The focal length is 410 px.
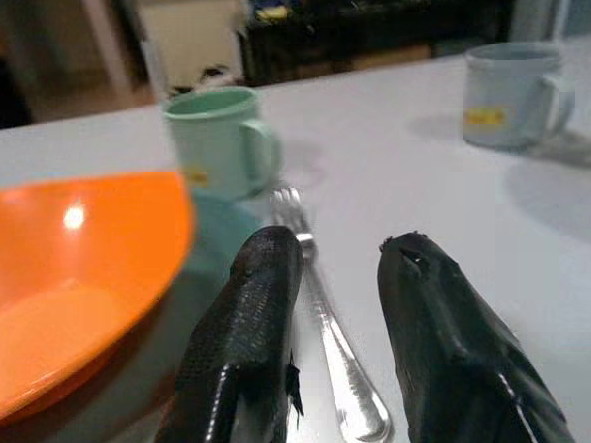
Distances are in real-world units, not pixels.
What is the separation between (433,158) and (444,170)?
0.027 metres

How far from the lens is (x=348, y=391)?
17.6 cm

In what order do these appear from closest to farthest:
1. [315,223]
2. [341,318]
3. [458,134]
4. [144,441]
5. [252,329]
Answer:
[252,329]
[144,441]
[341,318]
[315,223]
[458,134]

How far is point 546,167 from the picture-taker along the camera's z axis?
0.331m

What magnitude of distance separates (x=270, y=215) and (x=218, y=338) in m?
0.249

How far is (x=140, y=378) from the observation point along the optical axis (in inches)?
7.12

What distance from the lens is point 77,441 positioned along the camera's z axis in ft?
0.522

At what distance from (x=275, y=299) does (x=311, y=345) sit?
0.449ft

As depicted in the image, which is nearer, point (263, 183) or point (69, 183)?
point (69, 183)

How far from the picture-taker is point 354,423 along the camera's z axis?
16.4 centimetres

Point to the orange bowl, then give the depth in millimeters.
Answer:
(74,270), 242 millimeters

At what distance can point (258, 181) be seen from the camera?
0.349 m

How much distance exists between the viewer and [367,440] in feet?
0.516

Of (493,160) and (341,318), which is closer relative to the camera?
(341,318)

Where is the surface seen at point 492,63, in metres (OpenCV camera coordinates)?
(0.165, -0.133, 0.336)

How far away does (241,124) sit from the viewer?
31.9 cm

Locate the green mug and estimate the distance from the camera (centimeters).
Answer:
(217, 141), 31.8 centimeters

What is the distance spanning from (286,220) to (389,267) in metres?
0.213

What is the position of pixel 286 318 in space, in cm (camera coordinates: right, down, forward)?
(-0.2, 1.7, 6.9)
